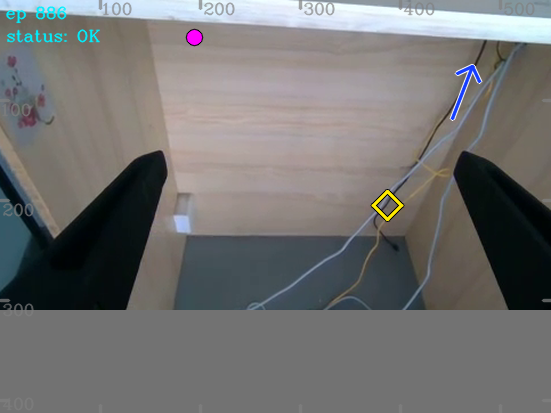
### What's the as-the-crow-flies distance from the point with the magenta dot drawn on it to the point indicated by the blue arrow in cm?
63.0

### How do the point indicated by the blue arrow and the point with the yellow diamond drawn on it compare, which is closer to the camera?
point indicated by the blue arrow

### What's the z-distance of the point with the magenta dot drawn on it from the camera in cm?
80.9

